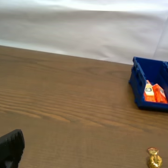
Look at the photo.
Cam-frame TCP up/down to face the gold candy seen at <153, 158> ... down
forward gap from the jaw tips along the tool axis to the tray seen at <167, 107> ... 24 cm
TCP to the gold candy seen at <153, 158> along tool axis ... 11 cm
